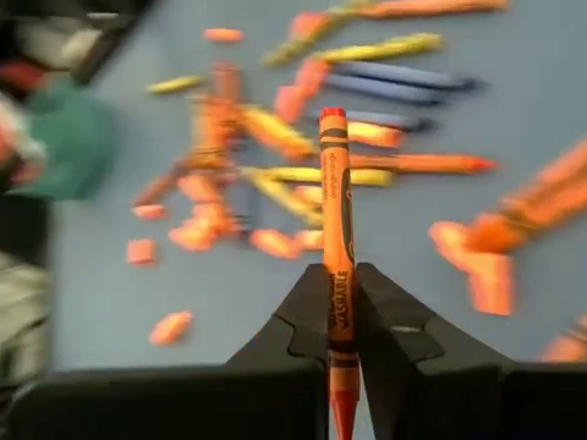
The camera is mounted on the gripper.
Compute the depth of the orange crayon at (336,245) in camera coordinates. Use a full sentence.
Seen from the camera, the orange crayon at (336,245) lies at a depth of 0.100 meters.
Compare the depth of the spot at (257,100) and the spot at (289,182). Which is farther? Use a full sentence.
Between the spot at (257,100) and the spot at (289,182), the one lying at greater depth is the spot at (257,100).
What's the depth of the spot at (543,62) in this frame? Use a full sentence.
Along the camera's viewing axis, the spot at (543,62) is 0.183 meters out.
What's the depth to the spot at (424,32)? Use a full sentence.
As far as I can tell, the spot at (424,32) is 0.231 meters from the camera.
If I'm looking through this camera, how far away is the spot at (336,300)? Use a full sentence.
The spot at (336,300) appears at a camera distance of 0.096 meters.
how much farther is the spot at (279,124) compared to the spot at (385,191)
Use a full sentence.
Subtracting the depth of the spot at (385,191) from that of the spot at (279,124) gives 0.062 meters.
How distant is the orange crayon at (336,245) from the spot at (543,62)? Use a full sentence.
Going straight from the spot at (543,62) to the orange crayon at (336,245) covers 0.157 meters.
